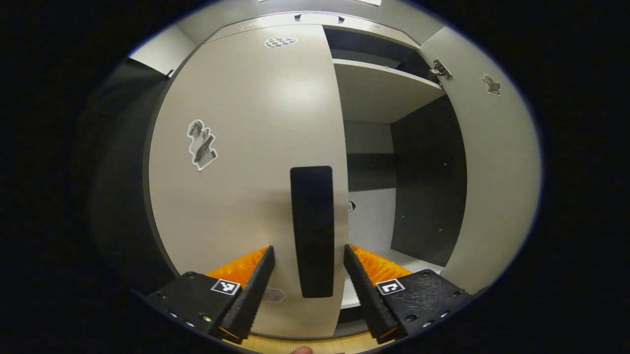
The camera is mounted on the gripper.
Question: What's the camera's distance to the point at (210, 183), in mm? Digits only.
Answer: 128

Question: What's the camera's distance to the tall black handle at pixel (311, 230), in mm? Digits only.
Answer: 119

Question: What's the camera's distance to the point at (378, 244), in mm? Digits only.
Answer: 440

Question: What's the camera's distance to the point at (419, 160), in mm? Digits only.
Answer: 309

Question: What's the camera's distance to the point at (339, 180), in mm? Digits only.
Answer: 133

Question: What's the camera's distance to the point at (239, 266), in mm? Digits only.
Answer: 95

